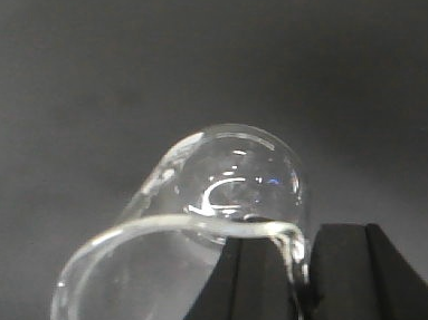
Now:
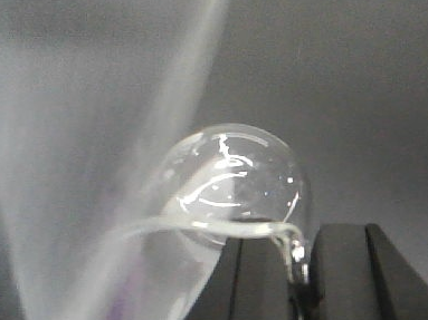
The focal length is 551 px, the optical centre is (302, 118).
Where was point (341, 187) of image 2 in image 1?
[226, 115]
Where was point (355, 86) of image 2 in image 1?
[245, 9]
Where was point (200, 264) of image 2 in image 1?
moved
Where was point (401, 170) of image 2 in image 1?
[287, 93]
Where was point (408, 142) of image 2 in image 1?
[295, 64]
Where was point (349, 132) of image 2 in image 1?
[236, 57]
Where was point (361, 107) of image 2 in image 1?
[250, 31]
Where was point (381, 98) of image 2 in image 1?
[270, 21]
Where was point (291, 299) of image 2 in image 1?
on the gripper
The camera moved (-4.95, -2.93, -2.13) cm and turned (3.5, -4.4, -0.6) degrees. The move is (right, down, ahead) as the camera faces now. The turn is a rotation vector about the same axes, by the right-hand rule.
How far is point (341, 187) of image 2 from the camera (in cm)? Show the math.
Match in image 1: (226, 115)
Lens distortion: small
Without the rotation = (226, 115) rotated by (-3.5, 4.4, 0.6) degrees = (269, 148)
Shift in x = 269 - 341 = -72 px
Pixels from centre = 269 - 302 = -33 px
Depth = (focal length * move right - pixels from centre * move ahead) / shift = (551 * (-4.95) - (-33) * (-2.13)) / (-72) = (-2727.45 - 70.29) / (-72) = -2797.74 / (-72) = 38.9 cm
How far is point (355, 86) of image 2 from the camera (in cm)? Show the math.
Match in image 1: (245, 9)
Lens distortion: small
Without the rotation = (245, 9) rotated by (-3.5, 4.4, 0.6) degrees = (289, 44)
Shift in x = 289 - 355 = -66 px
Pixels from centre = 289 - 302 = -13 px
Depth = (focal length * move right - pixels from centre * move ahead) / shift = (551 * (-4.95) - (-13) * (-2.13)) / (-66) = (-2727.45 - 27.69) / (-66) = -2755.14 / (-66) = 41.7 cm
